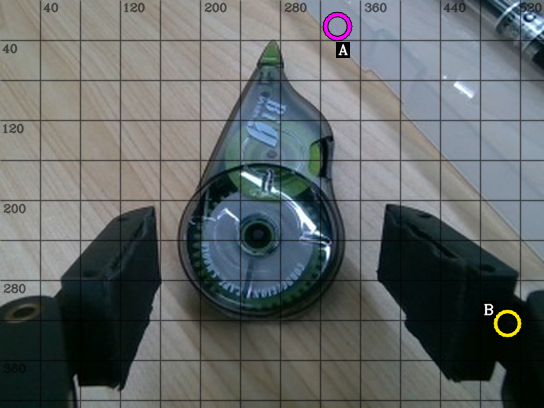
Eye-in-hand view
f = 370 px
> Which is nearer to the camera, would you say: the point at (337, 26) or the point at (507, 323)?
the point at (507, 323)
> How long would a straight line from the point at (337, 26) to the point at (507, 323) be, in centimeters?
13.4 centimeters
